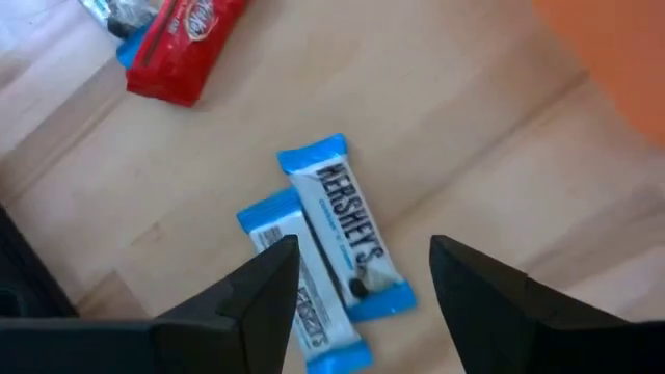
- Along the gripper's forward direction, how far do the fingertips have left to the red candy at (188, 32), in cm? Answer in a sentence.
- Depth-wise, along the approach, the red candy at (188, 32) lies in front of the fingers by 8 centimetres.
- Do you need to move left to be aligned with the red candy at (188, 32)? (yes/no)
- Yes.
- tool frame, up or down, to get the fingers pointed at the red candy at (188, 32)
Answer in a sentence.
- For pointing at the red candy at (188, 32), the required vertical shift in the gripper's own frame is up.
